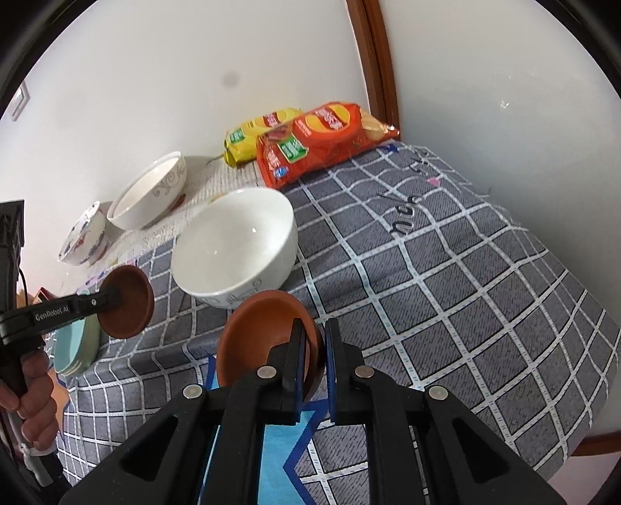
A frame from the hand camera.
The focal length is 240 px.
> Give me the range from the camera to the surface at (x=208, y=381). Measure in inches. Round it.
7
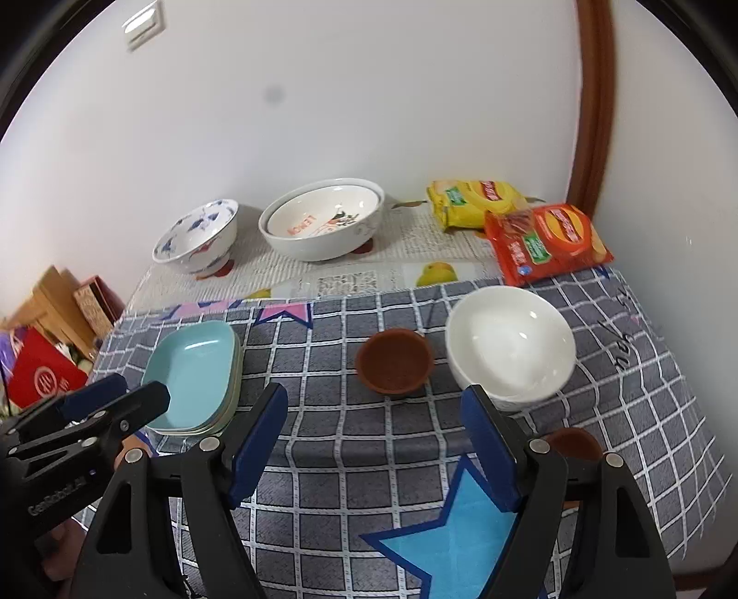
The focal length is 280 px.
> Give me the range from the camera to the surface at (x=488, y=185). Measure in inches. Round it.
17
